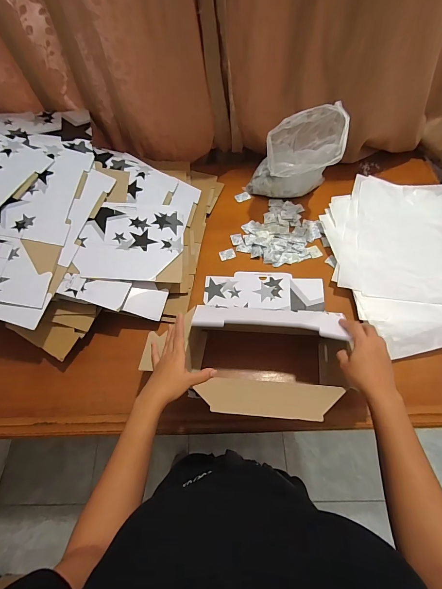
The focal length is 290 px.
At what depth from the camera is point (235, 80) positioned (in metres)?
0.708

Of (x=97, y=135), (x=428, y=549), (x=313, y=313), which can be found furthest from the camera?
(x=97, y=135)

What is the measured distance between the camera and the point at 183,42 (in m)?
0.649

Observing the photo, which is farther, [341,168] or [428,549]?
[341,168]

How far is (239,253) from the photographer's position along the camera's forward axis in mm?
761

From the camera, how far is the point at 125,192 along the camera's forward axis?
73.3 centimetres

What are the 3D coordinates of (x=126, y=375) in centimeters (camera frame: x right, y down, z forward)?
(-21.2, 18.1, 62.0)

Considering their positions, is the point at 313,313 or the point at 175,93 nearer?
the point at 313,313

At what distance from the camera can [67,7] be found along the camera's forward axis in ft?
1.921

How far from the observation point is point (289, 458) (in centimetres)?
117.9

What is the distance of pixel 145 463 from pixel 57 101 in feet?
3.040

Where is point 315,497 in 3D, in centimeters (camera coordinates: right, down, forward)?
(37.4, 80.7, 112.1)

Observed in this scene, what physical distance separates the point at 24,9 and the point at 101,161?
31.4 centimetres

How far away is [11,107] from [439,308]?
1164 mm

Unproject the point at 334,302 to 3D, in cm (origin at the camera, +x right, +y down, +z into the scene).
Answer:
(25.9, 2.0, 67.9)

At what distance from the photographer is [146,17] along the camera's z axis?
621 mm

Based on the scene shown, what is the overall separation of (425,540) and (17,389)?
2.427 ft

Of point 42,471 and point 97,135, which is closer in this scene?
point 97,135

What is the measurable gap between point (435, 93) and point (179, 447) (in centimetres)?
143.6

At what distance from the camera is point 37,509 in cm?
114.1

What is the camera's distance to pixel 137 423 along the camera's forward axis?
15.56 inches

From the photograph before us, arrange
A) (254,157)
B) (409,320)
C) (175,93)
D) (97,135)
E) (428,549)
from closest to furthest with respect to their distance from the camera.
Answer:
1. (428,549)
2. (409,320)
3. (175,93)
4. (97,135)
5. (254,157)

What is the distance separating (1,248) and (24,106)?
0.471 m
